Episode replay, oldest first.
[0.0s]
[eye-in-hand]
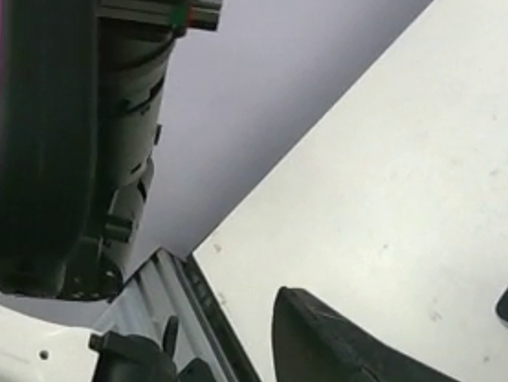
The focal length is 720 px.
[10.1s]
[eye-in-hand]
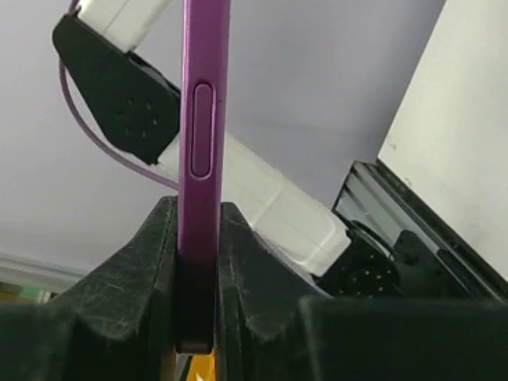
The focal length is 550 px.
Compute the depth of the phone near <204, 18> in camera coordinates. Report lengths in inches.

3.7

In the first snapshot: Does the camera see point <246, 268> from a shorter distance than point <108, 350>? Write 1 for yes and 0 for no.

0

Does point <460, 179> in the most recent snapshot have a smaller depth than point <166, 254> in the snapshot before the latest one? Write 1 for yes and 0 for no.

1

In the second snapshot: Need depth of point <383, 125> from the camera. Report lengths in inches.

32.5

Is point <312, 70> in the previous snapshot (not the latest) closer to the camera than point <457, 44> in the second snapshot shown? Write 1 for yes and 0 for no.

0

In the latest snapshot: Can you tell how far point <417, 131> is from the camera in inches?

27.8

